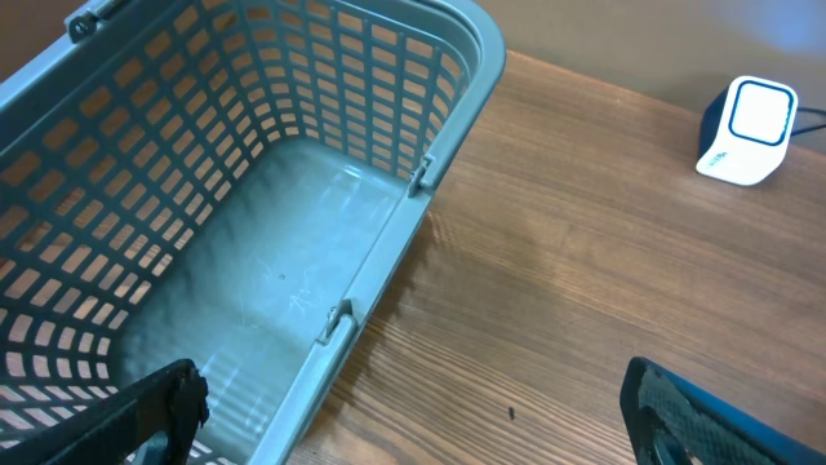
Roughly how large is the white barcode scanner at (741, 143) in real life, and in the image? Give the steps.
Physical size ≈ 14.4 cm
Opposite edges: (732, 183), (758, 77)
Size in the image = √((758 − 732)² + (183 − 77)²) = 109 px
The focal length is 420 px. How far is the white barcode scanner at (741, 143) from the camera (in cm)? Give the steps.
Distance from the camera = focal length × physical size / size in the image = 420 × 14.4 / 109 = 55.5 cm
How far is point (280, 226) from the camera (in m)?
0.513
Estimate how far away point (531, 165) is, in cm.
60.4
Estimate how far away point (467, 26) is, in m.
0.322
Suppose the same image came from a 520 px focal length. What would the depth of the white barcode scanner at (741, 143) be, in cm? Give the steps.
Distance from the camera = focal length × physical size / size in the image = 520 × 14.4 / 109 = 68.7 cm
